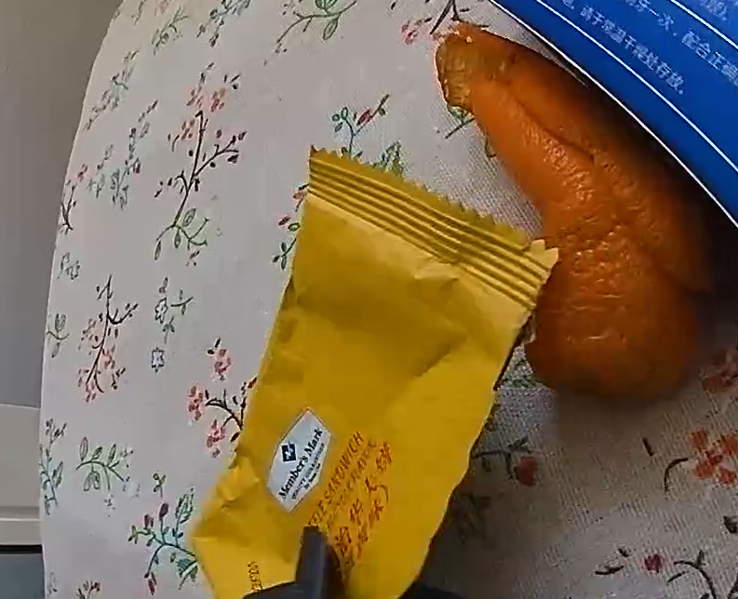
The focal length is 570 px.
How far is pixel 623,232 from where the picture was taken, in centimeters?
It's about 8.5 cm away.
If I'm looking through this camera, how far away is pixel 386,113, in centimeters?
Around 15.8 cm.
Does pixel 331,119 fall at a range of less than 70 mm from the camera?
Nope
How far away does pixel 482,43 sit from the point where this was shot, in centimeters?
Looks like 11.7 cm.
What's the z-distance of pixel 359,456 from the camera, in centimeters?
Depth: 10.7 cm.
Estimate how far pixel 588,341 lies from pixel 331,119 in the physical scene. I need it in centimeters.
They're about 11.4 cm apart.
